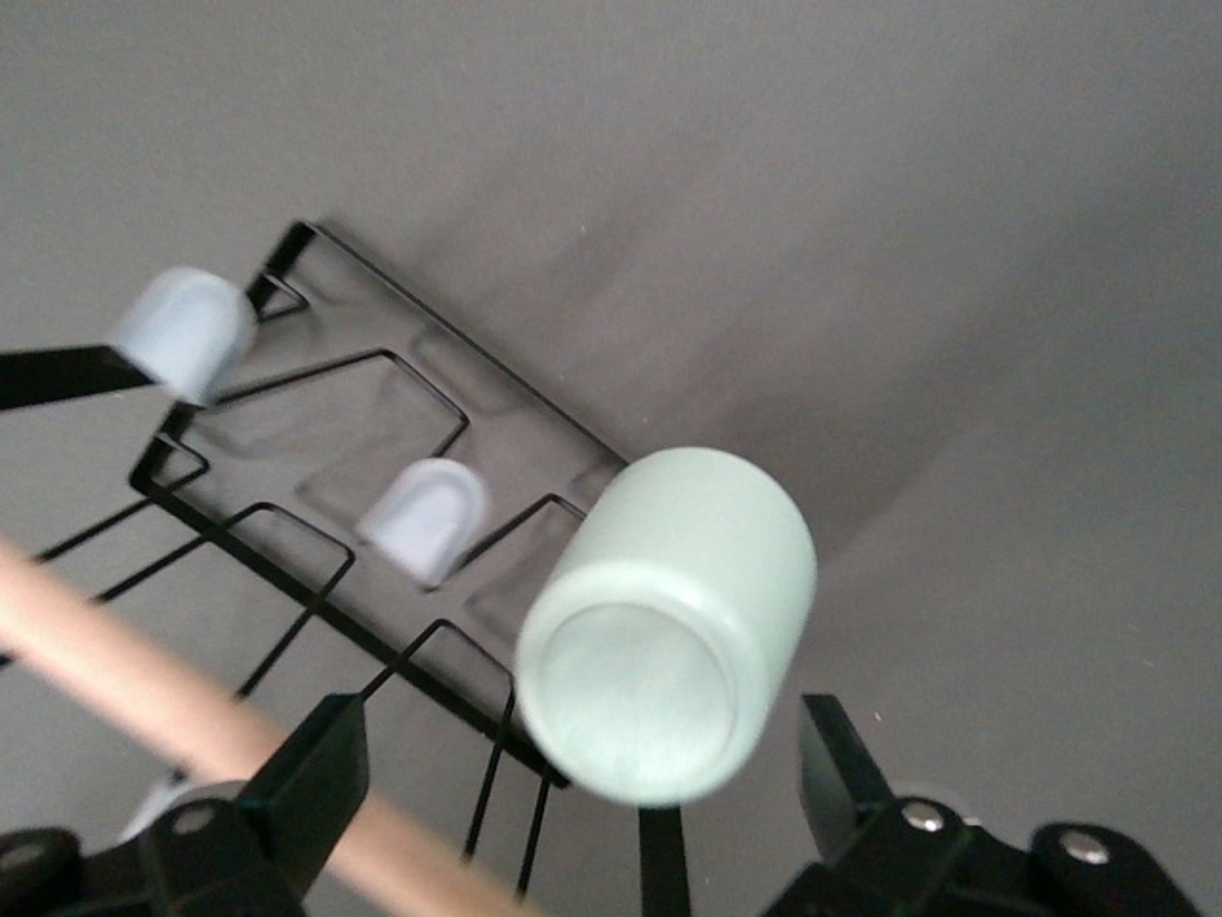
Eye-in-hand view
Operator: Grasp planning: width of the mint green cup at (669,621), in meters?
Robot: 0.057 m.
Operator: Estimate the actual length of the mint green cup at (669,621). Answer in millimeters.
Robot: 90 mm.
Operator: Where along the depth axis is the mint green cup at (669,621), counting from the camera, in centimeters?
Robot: 15.5 cm.
